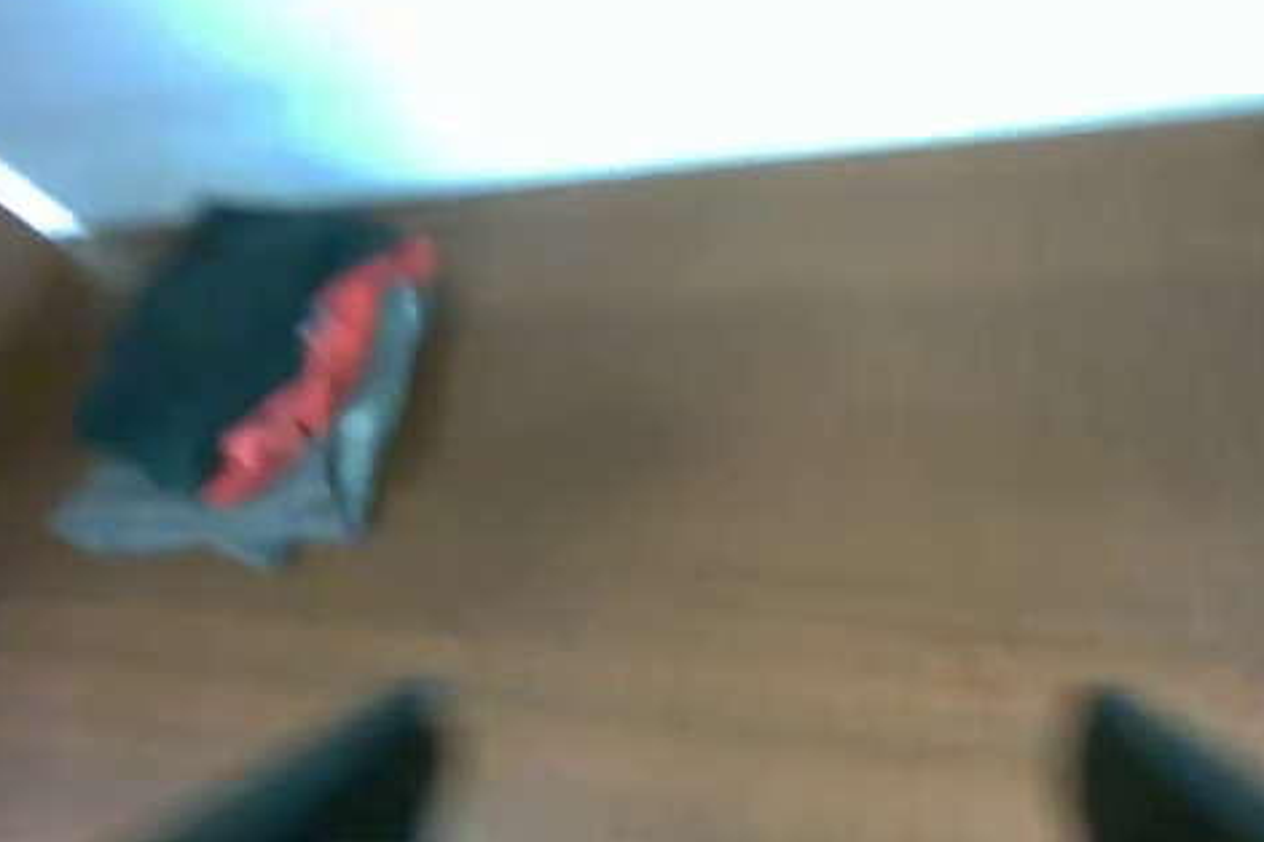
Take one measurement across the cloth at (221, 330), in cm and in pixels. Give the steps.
Real size ≈ 23.5 cm
Endpoints: (126, 459), (308, 213)
Apparent size = √((308 − 126)² + (459 − 213)²) = 306 px
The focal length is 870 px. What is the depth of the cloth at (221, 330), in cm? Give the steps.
Depth = focal length × real size / apparent size = 870 × 23.5 / 306 = 66.8 cm
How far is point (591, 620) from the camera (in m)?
0.555
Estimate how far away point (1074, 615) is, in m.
0.478
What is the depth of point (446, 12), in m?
0.663
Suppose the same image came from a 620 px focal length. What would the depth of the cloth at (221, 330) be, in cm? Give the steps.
Depth = focal length × real size / apparent size = 620 × 23.5 / 306 = 47.6 cm
